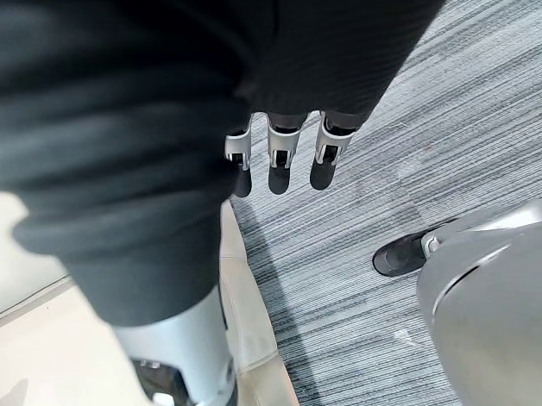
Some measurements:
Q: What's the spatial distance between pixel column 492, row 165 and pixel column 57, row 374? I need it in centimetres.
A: 76cm.
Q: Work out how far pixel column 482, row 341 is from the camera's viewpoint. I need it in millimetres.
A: 151mm.
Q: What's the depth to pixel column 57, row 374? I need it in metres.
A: 0.30m.
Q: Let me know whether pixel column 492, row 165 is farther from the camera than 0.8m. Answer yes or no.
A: No.
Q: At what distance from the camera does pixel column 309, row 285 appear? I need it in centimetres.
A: 60cm.
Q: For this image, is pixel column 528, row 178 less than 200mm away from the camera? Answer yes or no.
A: No.
